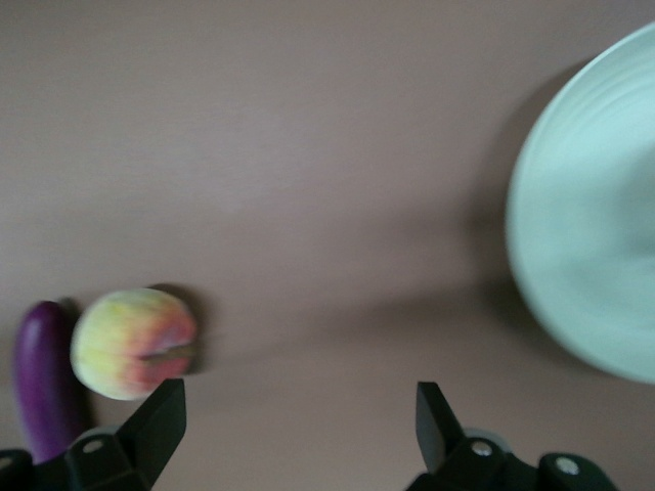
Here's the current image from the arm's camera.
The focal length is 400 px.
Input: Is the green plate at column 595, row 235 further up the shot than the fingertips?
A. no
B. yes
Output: B. yes
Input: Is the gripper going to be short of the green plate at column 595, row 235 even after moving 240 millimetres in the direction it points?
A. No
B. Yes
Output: A. No
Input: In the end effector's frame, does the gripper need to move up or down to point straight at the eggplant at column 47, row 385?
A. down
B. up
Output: A. down
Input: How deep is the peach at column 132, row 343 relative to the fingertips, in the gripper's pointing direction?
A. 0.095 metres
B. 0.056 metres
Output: A. 0.095 metres
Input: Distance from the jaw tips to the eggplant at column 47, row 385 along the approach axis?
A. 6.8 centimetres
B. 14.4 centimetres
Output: B. 14.4 centimetres
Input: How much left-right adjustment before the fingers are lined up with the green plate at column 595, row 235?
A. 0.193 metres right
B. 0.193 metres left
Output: A. 0.193 metres right
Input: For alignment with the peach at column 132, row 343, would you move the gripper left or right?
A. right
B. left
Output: B. left
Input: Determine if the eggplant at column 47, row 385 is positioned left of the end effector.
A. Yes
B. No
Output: A. Yes
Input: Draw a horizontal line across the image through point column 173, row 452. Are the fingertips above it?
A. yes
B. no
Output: A. yes
